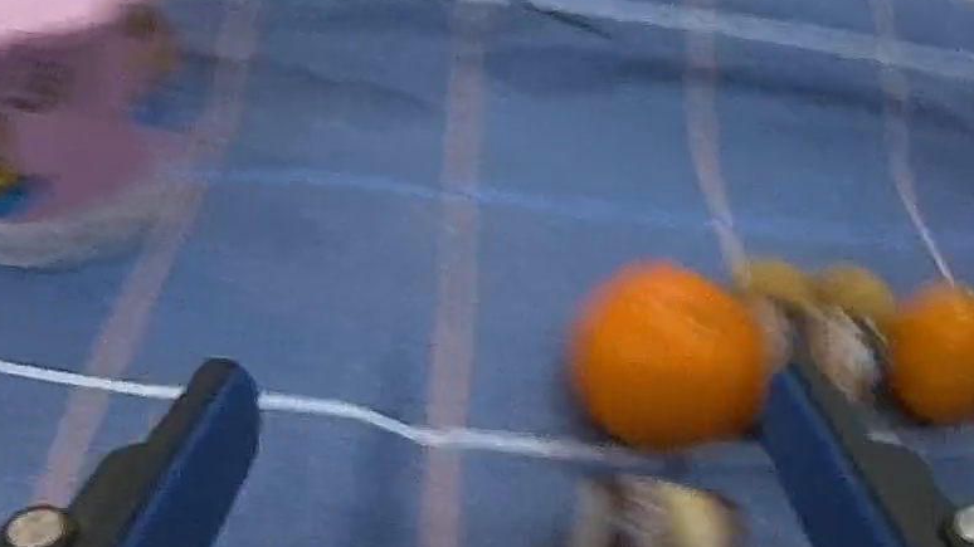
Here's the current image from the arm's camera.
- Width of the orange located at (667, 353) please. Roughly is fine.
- The orange located at (667, 353): about 2 inches.
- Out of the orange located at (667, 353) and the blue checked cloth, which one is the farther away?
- Farther: the blue checked cloth
